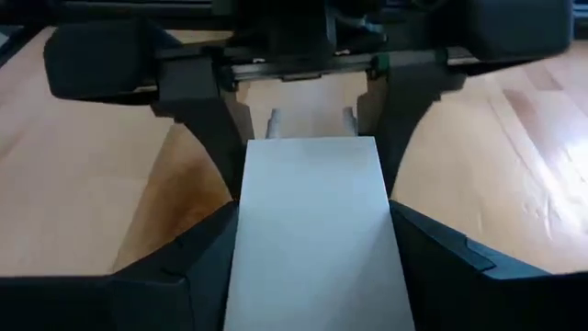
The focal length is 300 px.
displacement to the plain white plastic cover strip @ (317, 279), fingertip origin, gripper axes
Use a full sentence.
In gripper coordinates, the offset from the fingertips to the plain white plastic cover strip is 4 mm to the left, 3 mm down and 29 mm back.
